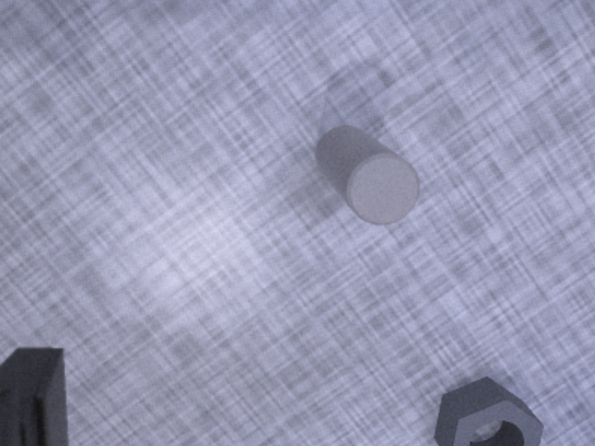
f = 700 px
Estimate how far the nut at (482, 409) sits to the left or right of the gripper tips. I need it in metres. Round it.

right: 0.08

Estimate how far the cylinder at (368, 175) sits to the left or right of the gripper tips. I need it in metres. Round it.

right: 0.02

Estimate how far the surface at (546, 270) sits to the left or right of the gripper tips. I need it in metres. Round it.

right: 0.10

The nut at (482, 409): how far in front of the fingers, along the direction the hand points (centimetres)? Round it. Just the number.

11

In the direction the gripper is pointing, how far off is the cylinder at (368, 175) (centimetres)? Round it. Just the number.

8

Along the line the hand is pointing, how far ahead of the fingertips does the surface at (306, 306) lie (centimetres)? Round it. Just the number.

13

